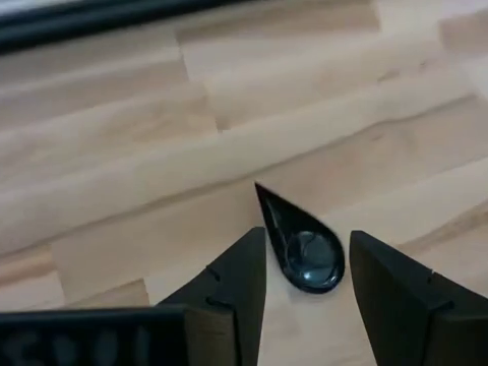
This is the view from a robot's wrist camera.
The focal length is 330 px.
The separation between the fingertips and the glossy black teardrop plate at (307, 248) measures 137 millimetres.
